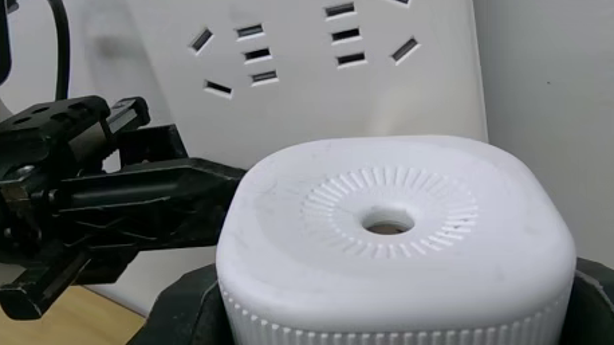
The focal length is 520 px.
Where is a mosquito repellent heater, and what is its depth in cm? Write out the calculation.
Location: (397, 270)
Edge pixels: (233, 336), (558, 336)
Span in the image = 558 - 233 = 325 px
Real span ≈ 4.8 cm
Distance from the camera = focal length · real span / span in the image = 520 · 4.8 / 325 = 7.7 cm
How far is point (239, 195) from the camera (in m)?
0.096
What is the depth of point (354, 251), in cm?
7.9
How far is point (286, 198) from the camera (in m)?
0.093
